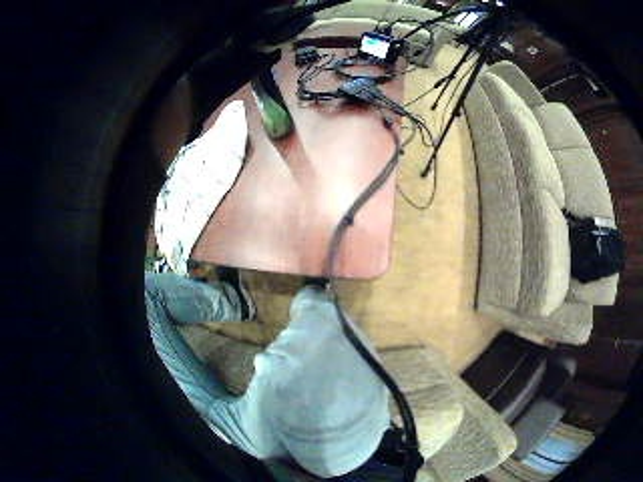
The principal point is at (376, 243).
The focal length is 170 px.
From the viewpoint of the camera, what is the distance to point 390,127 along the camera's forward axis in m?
0.281

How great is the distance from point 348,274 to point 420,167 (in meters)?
0.783

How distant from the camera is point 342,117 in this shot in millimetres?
260

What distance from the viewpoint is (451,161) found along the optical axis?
868mm

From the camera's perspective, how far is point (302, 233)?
0.768ft

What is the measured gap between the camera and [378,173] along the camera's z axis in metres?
0.267

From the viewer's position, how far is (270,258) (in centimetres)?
22.4

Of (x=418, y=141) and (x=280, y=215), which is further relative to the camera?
(x=418, y=141)

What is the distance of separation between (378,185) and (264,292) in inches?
31.99

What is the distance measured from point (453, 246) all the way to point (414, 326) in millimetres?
474

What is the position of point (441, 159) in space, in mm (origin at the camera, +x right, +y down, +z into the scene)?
(382, -499, 856)

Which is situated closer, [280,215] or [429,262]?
[280,215]

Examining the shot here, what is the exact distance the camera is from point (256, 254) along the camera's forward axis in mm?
219

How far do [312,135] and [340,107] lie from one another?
0.326 feet

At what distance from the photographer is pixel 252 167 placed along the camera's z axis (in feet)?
0.727

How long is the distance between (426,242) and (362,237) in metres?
0.625

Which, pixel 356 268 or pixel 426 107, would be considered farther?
pixel 426 107

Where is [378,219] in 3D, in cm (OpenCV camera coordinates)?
(0.3, -3.7, 26.2)

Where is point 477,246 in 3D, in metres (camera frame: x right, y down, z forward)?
(0.594, 0.017, 0.862)

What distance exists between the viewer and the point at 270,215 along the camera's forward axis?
227 mm

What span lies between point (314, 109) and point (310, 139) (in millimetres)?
96
